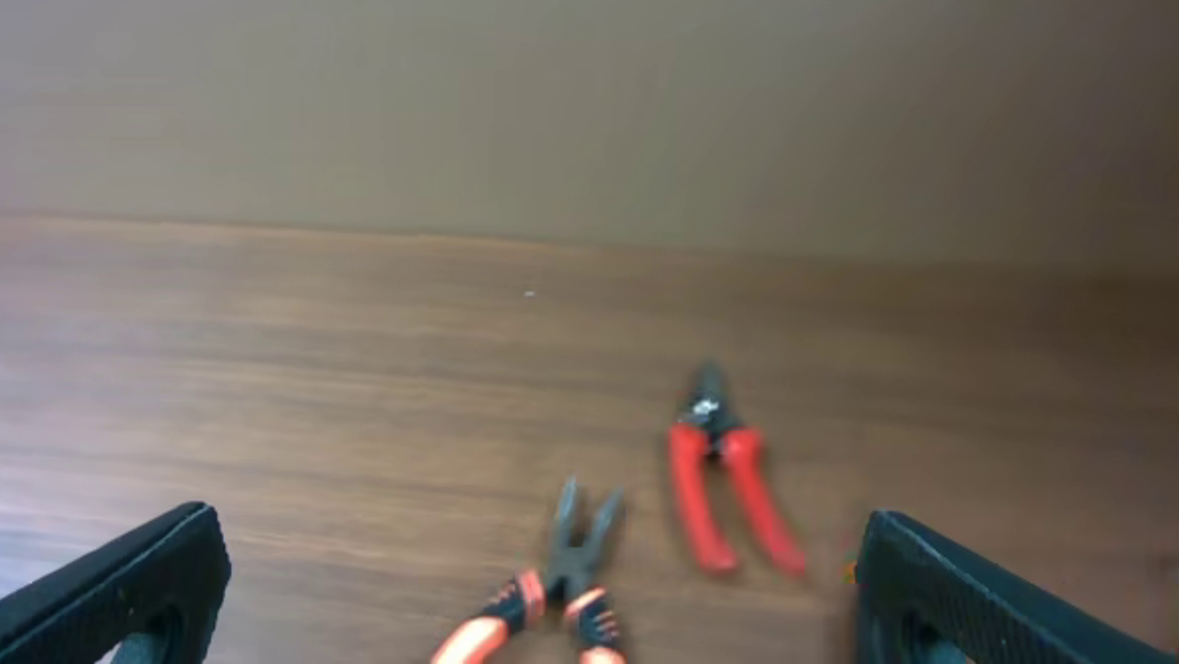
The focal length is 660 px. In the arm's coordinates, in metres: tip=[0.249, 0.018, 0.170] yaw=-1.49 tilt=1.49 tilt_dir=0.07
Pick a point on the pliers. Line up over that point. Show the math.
Pliers: at (558, 594)
Where the gripper would land: below the picture
Offset right in the picture ≈ 0.013 m
Offset up in the picture ≈ 0.127 m
Picture right, in the arm's axes = (cos(yaw), sin(yaw)) = (cos(-1.49), sin(-1.49)) = (0.081, -0.997)
Picture up, in the arm's axes = (-sin(yaw), cos(yaw)) = (0.997, 0.081)
Move = offset right × picture right + offset up × picture up = 0.013 × (0.081, -0.997) + 0.127 × (0.997, 0.081) = (0.128, -0.003) m
New position = tip + move = (0.249, 0.018) + (0.128, -0.003) = (0.377, 0.015) m
Distance to move = √(0.128² + (-0.003)²) = 0.128 m
Already lined up (within 0.02 m)? 0.128 ≥ 0.02, so no
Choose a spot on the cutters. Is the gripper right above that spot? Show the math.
Cutters: at (691, 481)
Where the gripper would land: below the picture
Offset right in the picture ≈ 0.082 m
Offset up in the picture ≈ 0.183 m
Picture right, in the arm's axes = (cos(yaw), sin(yaw)) = (cos(-1.49), sin(-1.49)) = (0.081, -0.997)
Picture up, in the arm's axes = (-sin(yaw), cos(yaw)) = (0.997, 0.081)
Move = offset right × picture right + offset up × picture up = 0.082 × (0.081, -0.997) + 0.183 × (0.997, 0.081) = (0.189, -0.067) m
New position = tip + move = (0.249, 0.018) + (0.189, -0.067) = (0.438, -0.049) m
Distance to move = √(0.189² + (-0.067)²) = 0.201 m
Lined up (within 0.02 m)? 0.201 ≥ 0.02, so no
